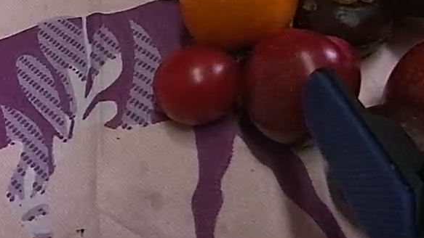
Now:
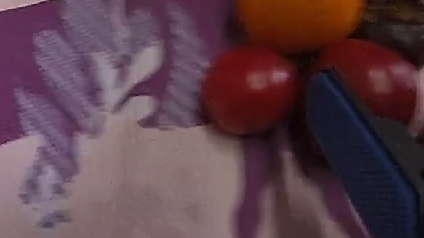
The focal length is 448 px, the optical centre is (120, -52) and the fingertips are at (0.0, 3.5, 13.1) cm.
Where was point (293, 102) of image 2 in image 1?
[237, 92]
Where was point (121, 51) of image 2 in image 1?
[88, 64]
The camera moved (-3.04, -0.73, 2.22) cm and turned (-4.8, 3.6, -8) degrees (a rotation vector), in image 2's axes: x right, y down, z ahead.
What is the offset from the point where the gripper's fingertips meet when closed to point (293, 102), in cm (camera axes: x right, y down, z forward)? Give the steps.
Match in image 1: (237, 92)
Lens distortion: too large to triangulate
Depth ≈ 12.9 cm
Right of the camera ≈ 5.5 cm
Down from the camera ≈ 4.9 cm
Offset = (right, down, depth) - fingertips = (5.5, 4.9, 12.9) - (0.0, 3.5, 13.1) = (5.5, 1.4, -0.2) cm
Between the fingers? no
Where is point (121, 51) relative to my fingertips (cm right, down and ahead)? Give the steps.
Match in image 1: (88, 64)
Lens distortion: small
Corrected for the turn = (88, 64) rotated by (4.8, -3.6, 8) degrees = (47, 18)
Shift in x = 47 - 121 = -74 px
Pixels from centre = 47 - 120 = -73 px
Depth = (focal length * move right - pixels from centre * move ahead) / shift = (448 * (-3.04) - (-73) * 2.22) / (-74) = (-1361.92 - (-162.06)) / (-74) = -1199.86 / (-74) = 16.2 cm
Right of the camera = (x - centre x) * depth / focal length = (121 - 120) * 16.2 / 448 = 0.0 cm
Down from the camera = (y - centre y) * depth / focal length = (51 - (-52)) * 16.2 / 448 = 3.7 cm
Offset = (right, down, depth) - fingertips = (0.0, 3.7, 16.2) - (0.0, 3.5, 13.1) = (0.0, 0.2, 3.1) cm
Between the fingers? no
